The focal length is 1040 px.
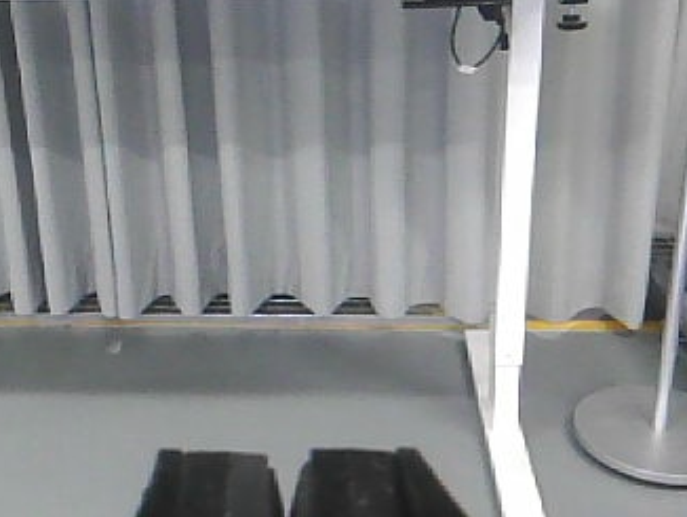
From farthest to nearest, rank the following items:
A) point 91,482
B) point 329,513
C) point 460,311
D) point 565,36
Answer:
point 460,311 → point 565,36 → point 91,482 → point 329,513

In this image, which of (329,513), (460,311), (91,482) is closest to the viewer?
(329,513)

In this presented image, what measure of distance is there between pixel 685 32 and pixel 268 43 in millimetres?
795

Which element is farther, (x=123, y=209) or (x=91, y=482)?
(x=123, y=209)

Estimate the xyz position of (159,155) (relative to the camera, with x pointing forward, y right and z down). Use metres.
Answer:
(2.067, -0.369, -0.207)

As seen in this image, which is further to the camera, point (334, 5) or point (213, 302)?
point (213, 302)

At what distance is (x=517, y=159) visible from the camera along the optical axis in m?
1.582

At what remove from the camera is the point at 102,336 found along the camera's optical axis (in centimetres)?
216.6

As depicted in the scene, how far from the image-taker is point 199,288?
2.169m

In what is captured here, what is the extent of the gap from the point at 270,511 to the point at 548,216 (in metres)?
2.030

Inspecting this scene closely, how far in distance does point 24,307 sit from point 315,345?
62.2 centimetres

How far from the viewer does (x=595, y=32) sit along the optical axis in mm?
1933

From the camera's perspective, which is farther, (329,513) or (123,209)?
(123,209)

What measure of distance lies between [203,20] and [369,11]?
0.314 meters

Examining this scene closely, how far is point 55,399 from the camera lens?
194.4cm

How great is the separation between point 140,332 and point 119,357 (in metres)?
0.105

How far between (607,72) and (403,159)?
412mm

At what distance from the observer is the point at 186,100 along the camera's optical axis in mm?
2024

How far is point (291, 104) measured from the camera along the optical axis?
201.4 cm

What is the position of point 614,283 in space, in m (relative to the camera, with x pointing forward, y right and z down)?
(2.146, 0.546, 0.051)

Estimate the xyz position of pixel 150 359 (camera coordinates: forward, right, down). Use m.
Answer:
(2.082, -0.388, 0.204)

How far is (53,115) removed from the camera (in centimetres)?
203.0

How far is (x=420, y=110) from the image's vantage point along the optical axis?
2.031 m
